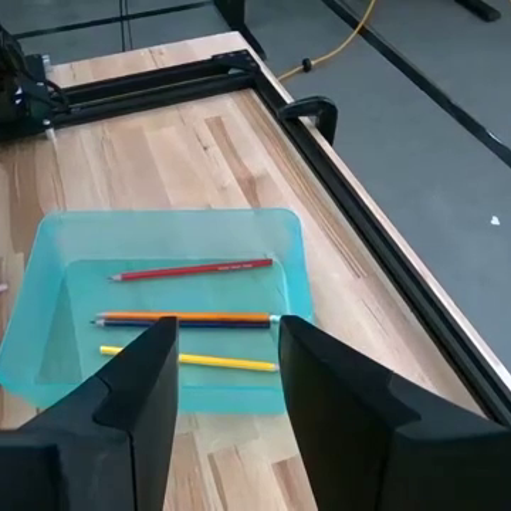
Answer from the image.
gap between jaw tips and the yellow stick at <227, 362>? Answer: approx. 323 millimeters
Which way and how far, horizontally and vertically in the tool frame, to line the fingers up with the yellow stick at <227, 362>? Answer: right by 22 millimeters, down by 183 millimeters
